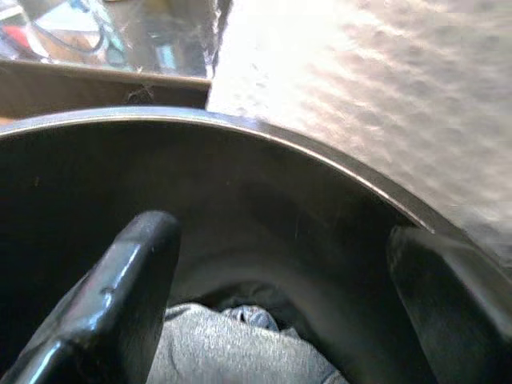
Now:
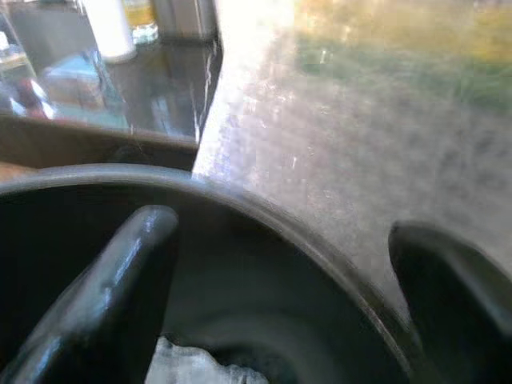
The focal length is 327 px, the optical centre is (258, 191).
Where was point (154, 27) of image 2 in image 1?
out of view
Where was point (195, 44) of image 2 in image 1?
out of view
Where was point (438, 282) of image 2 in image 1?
on the gripper
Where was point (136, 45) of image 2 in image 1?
out of view
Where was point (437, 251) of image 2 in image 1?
on the gripper
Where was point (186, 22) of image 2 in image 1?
out of view
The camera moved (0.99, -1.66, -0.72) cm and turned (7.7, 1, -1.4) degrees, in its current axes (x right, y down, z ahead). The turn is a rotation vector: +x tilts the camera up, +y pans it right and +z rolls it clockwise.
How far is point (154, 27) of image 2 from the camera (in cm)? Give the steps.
Same point in image 1: out of view, so can't triangulate
Depth ≈ 59.1 cm
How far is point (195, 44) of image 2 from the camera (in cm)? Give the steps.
Same point in image 1: out of view, so can't triangulate
Depth ≈ 55.3 cm
